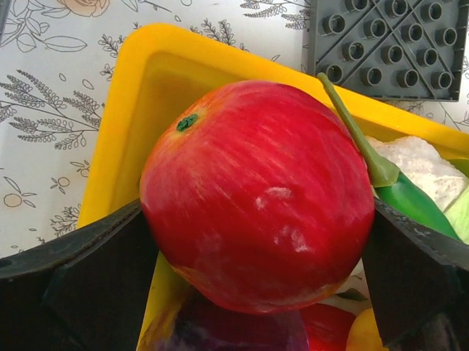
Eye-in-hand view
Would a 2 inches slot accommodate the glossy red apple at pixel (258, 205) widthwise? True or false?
False
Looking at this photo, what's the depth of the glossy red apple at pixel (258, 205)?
Maybe 3.7 inches.
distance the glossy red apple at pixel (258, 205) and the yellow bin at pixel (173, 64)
roughly 3.8 inches
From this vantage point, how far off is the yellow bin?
I'd estimate 6.5 inches.
